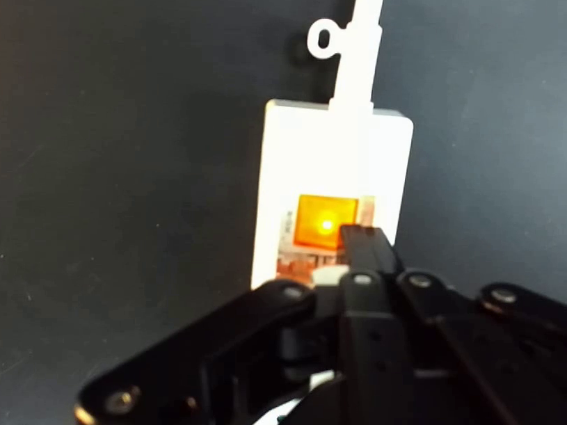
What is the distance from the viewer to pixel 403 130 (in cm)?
17.3

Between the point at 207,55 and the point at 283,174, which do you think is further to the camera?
the point at 207,55

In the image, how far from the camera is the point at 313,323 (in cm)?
12.1

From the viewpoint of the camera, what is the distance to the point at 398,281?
0.13m

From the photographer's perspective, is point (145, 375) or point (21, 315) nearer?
point (145, 375)

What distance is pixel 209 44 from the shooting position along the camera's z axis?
0.20 meters

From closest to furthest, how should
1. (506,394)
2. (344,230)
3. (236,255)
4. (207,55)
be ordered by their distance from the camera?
1. (506,394)
2. (344,230)
3. (207,55)
4. (236,255)

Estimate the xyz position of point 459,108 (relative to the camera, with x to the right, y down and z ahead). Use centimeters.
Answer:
(7.1, -4.2, 20.7)

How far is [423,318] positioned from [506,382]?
0.03 meters

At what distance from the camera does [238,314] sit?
11.1 centimetres

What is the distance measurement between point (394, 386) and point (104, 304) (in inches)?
6.93

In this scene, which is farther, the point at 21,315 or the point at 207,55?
the point at 21,315

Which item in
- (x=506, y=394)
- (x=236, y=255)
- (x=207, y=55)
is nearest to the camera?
(x=506, y=394)

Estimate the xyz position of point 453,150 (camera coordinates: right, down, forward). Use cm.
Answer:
(7.0, -2.6, 21.2)

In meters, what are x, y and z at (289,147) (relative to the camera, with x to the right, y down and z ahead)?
(0.002, -0.022, 0.174)

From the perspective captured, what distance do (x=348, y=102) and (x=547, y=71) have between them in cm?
8.5

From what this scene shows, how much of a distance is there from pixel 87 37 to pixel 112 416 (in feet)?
0.53

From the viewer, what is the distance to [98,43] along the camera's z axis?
197 mm

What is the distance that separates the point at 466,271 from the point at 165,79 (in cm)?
15.2

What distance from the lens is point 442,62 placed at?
20.2cm

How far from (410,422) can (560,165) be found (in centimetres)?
17.8

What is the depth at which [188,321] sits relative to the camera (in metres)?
0.23

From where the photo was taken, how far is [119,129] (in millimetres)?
207
